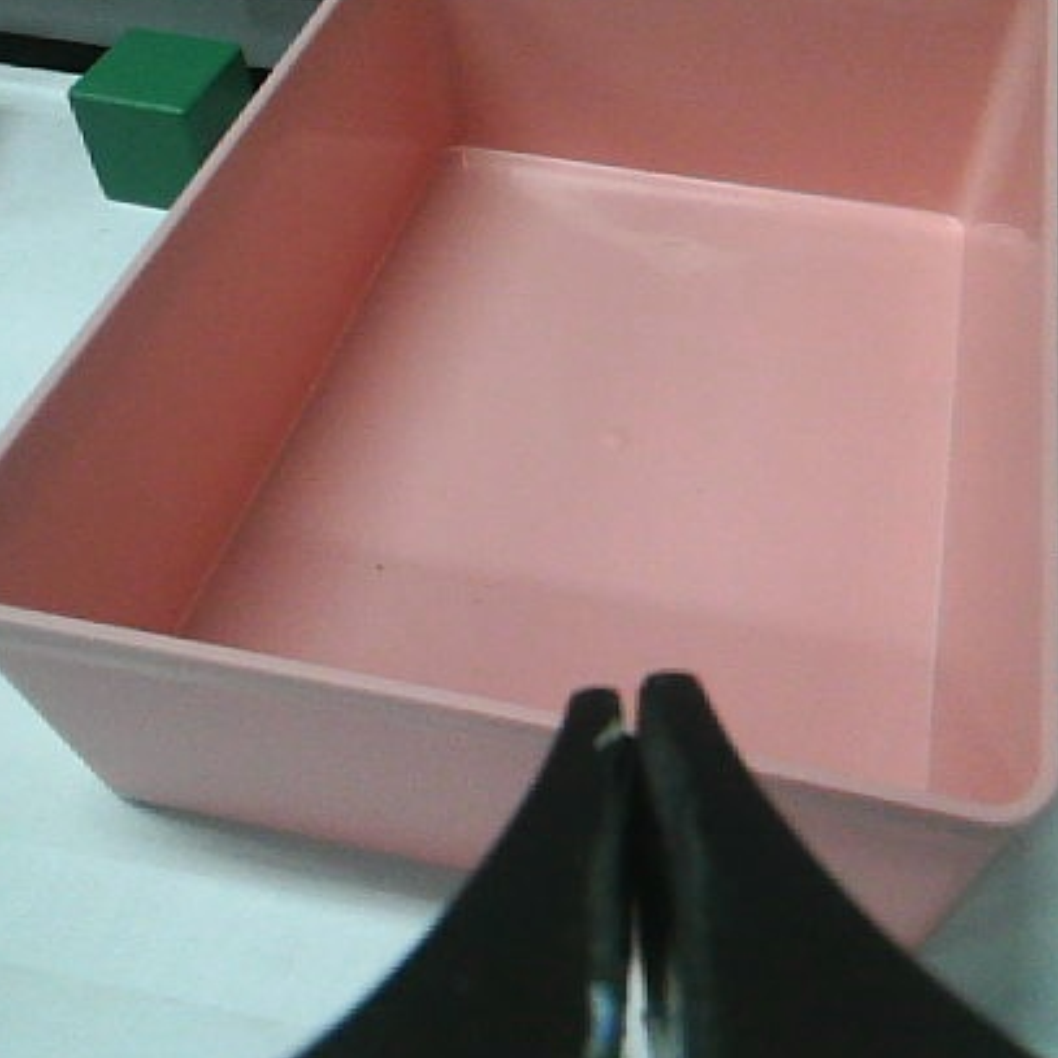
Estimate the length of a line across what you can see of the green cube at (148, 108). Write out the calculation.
Physical span: about 6.6 cm
Edge pixels: (99, 176), (199, 40)
Span in pixels = sqrt((199 - 99)^2 + (176 - 40)^2) = 169 px
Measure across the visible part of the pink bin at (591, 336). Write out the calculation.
Physical span: about 23.7 cm
Edge pixels: (69, 355), (1056, 467)
Span in pixels = sqrt((1056 - 69)^2 + (467 - 355)^2) = 993 px
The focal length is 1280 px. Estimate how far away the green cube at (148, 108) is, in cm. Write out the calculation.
Depth = focal length * physical span / span in pixels = 1280 * 6.6 / 169 = 50.0 cm
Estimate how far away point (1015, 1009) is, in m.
0.311
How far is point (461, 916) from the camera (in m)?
0.077
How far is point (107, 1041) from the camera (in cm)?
30.1
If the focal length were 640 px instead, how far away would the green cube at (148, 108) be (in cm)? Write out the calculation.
Depth = focal length * physical span / span in pixels = 640 * 6.6 / 169 = 25.0 cm
